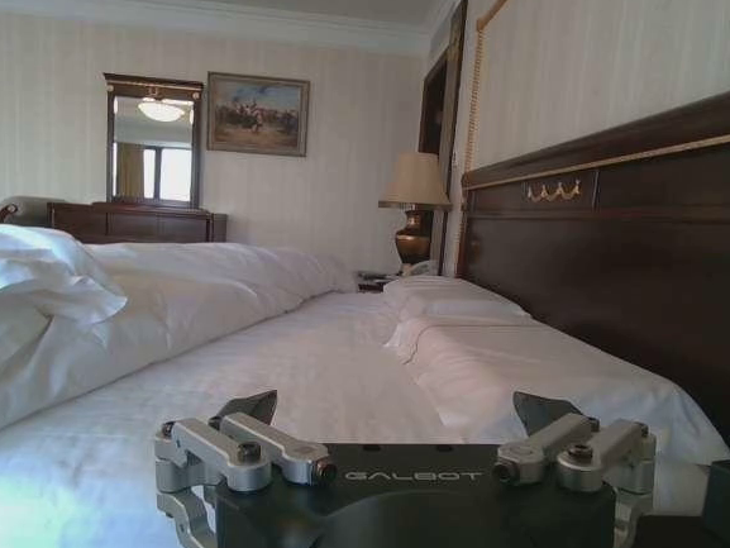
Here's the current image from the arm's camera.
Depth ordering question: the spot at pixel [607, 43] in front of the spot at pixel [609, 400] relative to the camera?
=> nope
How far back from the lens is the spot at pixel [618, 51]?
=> It's roughly 1.28 m from the lens.
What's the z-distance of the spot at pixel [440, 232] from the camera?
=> Roughly 3.06 m from the viewpoint.
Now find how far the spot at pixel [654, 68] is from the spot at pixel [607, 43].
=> approx 0.25 m
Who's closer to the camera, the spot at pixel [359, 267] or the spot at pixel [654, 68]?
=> The spot at pixel [654, 68] is nearer the lens.
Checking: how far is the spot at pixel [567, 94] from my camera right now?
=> The camera is 1.54 m from the spot at pixel [567, 94].
